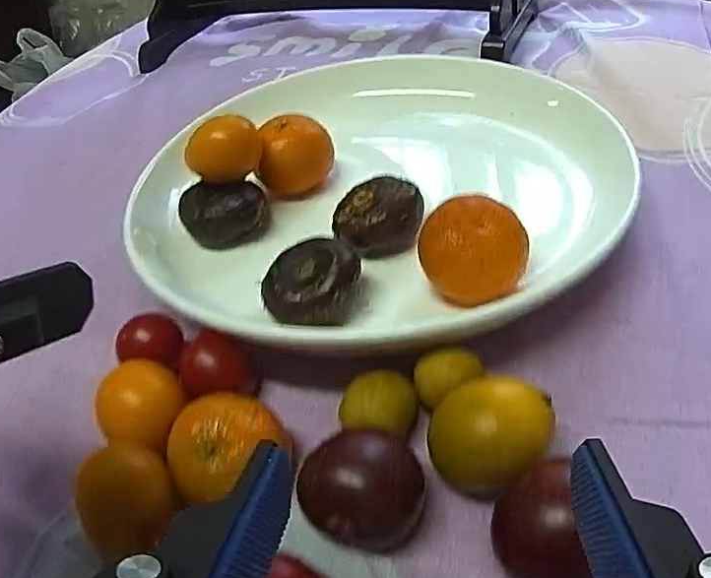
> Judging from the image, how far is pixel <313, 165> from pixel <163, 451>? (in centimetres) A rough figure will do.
Approximately 17 centimetres.
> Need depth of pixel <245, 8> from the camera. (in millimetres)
Depth: 544 millimetres.
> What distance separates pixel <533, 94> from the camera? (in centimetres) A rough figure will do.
Pixel <533, 94> sits about 34 centimetres away.
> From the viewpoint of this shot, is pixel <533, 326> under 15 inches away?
Yep
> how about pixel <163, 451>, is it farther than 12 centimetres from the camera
Yep
